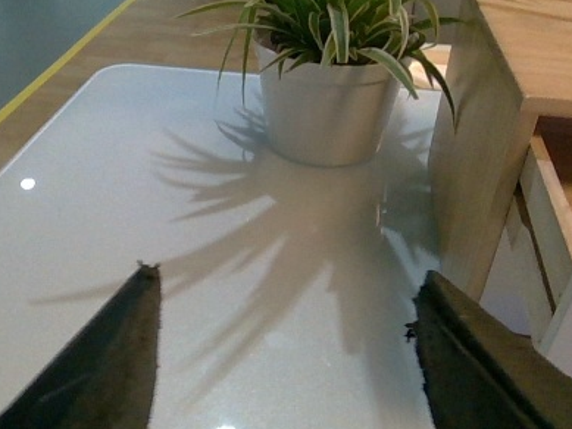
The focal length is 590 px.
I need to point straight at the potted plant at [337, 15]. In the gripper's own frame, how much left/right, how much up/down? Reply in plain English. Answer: The gripper should go 0.080 metres to the right and 0.066 metres down.
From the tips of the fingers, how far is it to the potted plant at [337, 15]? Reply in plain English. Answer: Around 0.415 metres to the potted plant at [337, 15].
